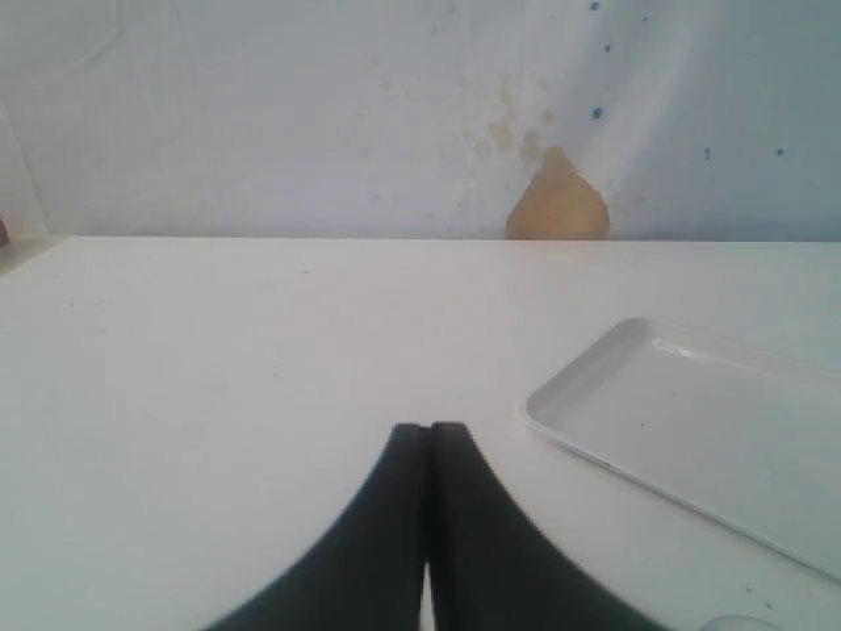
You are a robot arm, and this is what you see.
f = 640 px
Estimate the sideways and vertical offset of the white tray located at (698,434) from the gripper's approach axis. right 17.7 cm and down 16.2 cm
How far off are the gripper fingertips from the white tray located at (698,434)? around 35.1 cm
